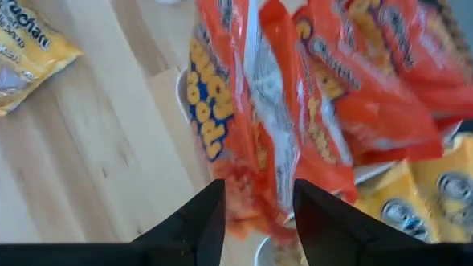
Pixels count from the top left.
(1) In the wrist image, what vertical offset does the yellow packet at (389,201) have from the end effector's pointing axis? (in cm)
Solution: down by 4.8
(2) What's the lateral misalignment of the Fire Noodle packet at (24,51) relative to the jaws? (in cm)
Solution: left by 21.9
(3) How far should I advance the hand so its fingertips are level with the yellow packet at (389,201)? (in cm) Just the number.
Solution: 6.6
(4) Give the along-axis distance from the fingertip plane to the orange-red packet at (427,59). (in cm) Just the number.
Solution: 9.2
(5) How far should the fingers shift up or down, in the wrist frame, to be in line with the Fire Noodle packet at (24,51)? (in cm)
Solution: up by 5.4
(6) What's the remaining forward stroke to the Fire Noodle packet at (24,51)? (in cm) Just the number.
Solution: 17.4
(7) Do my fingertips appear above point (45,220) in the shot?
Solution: yes
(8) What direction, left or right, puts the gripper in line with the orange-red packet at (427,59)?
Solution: right
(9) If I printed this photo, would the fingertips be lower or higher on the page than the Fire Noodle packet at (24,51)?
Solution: lower
